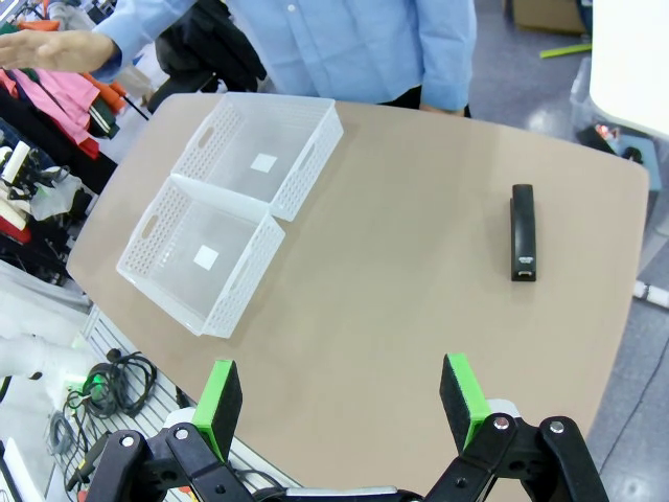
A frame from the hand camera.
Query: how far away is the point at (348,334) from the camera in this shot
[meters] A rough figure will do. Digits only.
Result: 0.50
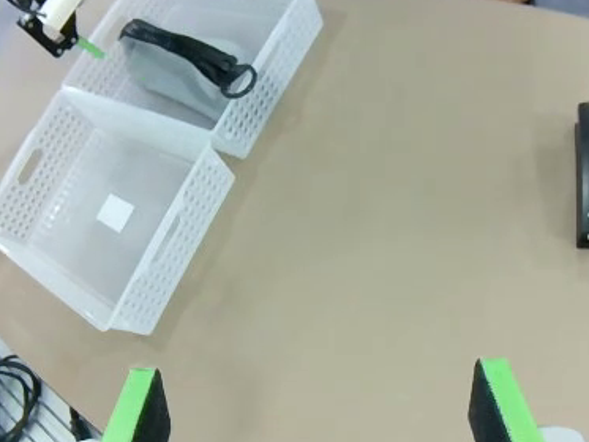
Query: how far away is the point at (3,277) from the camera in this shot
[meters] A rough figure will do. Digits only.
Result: 0.72
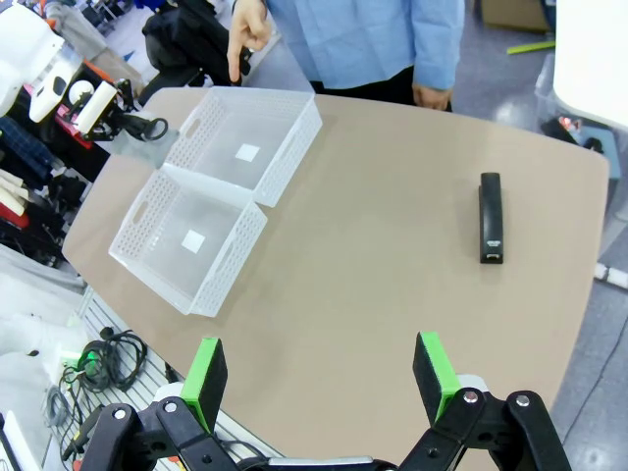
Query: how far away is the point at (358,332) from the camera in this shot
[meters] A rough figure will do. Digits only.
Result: 0.47
